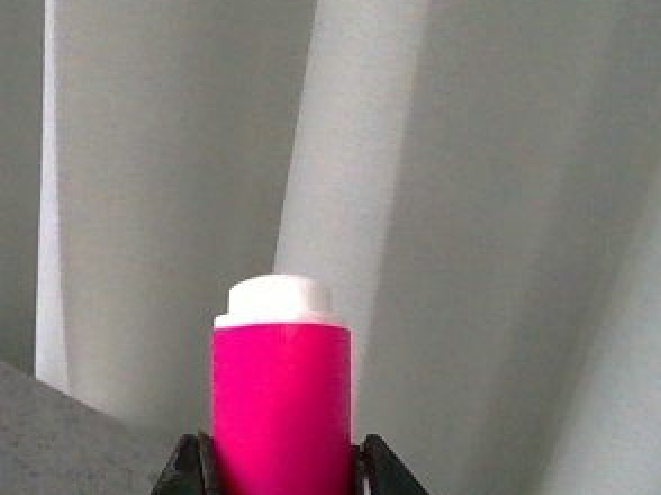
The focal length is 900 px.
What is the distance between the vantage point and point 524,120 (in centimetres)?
38.8

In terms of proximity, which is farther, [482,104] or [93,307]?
[93,307]

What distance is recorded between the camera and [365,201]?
1.213 ft

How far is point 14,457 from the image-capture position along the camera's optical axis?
0.454 m

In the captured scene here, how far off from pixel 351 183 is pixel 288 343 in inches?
11.05

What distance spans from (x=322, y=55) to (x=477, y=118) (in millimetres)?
67

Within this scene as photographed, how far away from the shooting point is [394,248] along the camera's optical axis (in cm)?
38.1

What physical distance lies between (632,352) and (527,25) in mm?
132

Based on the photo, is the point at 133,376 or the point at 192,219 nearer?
the point at 192,219

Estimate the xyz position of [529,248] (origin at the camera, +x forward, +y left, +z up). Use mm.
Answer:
(430, -89, -1)

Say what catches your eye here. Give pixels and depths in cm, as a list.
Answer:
- pink pen [279,390]: 9.0 cm

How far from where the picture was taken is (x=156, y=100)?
42.2 cm

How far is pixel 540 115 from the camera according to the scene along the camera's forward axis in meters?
0.392

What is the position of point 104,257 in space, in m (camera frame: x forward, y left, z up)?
(0.464, 0.120, -0.005)

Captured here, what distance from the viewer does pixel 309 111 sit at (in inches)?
15.00

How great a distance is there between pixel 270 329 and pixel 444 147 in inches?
11.24

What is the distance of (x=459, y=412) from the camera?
0.469 meters
